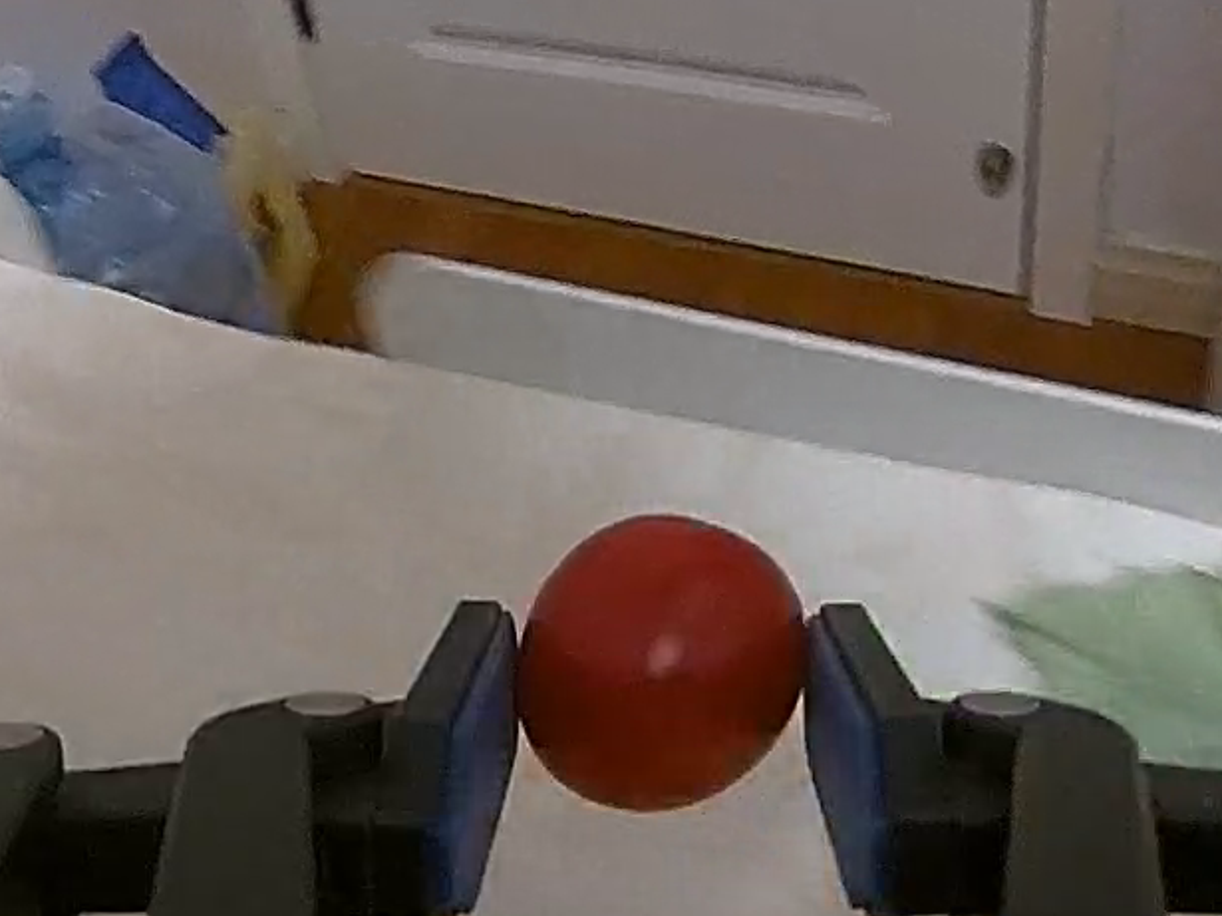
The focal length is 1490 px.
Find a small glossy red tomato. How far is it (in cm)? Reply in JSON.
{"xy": [662, 688], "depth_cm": 13.2}
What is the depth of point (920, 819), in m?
0.10
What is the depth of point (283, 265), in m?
1.44
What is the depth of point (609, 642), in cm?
13.5
